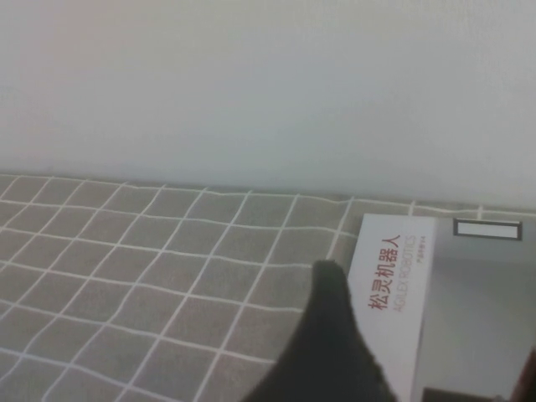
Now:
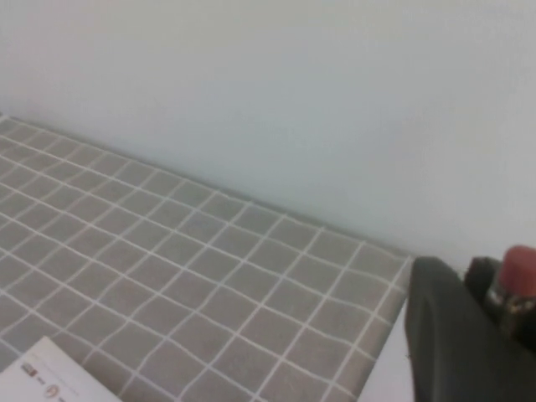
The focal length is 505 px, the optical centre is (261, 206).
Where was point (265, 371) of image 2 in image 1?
[201, 372]
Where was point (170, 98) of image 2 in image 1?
[35, 84]
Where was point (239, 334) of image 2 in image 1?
[163, 336]
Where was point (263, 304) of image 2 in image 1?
[190, 293]
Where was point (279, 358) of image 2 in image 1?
[216, 351]
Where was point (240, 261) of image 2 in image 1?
[158, 252]
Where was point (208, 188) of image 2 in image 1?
[113, 183]
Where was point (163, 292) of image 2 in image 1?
[65, 312]
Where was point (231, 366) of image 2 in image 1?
[157, 378]
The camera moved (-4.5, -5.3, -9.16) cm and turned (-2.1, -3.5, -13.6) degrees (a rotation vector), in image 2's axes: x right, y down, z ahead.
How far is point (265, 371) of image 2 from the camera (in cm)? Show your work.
In image 1: (201, 372)
Lens distortion: small
Without the rotation = (201, 372) rotated by (2.1, 3.5, 13.6) degrees = (198, 336)
Shift in x = 198 − 265 = -67 px
Pixels from centre = 198 − 261 = -63 px
Depth = (focal length × move right − pixels from centre × move ahead) / shift = (505 × (-4.5) − (-63) × (-9.16)) / (-67) = (-2272.5 − 577.08) / (-67) = -2849.58 / (-67) = 42.5 cm
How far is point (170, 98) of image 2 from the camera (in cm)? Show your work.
In image 1: (35, 84)
Lens distortion: small
Without the rotation = (35, 84) rotated by (2.1, 3.5, 13.6) degrees = (105, 22)
Shift in y = 22 − 98 = -76 px
Pixels from centre = 22 − 206 = -184 px
Depth = (focal length × move down − pixels from centre × move ahead) / shift = (505 × (-5.3) − (-184) × (-9.16)) / (-76) = (-2676.5 − 1685.44) / (-76) = -4361.94 / (-76) = 57.4 cm
